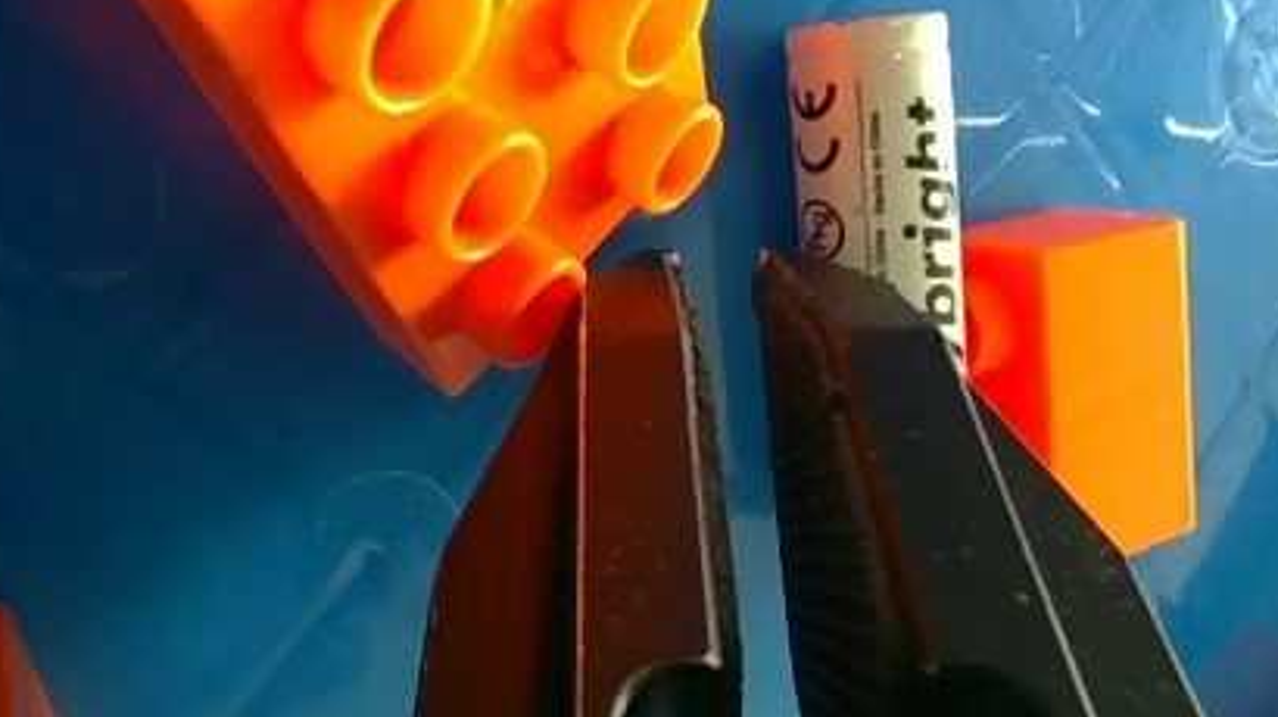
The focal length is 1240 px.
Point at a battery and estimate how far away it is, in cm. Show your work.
Pixel: (868, 79)
Edge pixels: (798, 191), (956, 181)
Apparent span = sqrt((956 - 798)^2 + (191 - 181)^2) = 158 px
Real span ≈ 1.4 cm
Distance = focal length * real span / apparent span = 1240 * 1.4 / 158 = 11.0 cm
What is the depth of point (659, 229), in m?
0.109
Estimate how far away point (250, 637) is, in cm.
9.5
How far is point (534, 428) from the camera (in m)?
0.078
